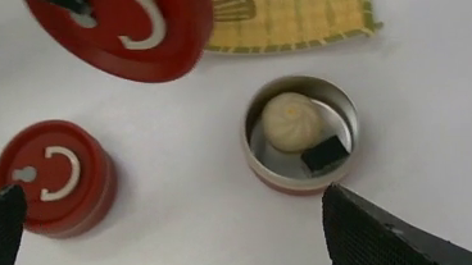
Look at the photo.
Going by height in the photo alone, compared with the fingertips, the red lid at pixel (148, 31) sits higher.
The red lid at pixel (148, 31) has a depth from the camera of 277 millimeters.
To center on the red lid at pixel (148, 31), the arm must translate left.
